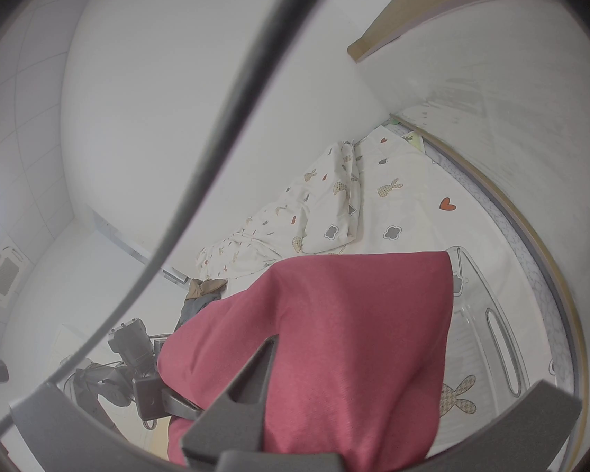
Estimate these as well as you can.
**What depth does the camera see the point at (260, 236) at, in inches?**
around 37.4 inches

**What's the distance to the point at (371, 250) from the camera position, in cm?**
around 42.2 centimeters

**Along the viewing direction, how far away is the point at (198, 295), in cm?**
around 94.8 centimeters

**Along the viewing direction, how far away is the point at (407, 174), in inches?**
around 19.0 inches

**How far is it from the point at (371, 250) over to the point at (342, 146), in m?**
around 0.632 meters

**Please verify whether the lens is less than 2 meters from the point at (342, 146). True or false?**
true

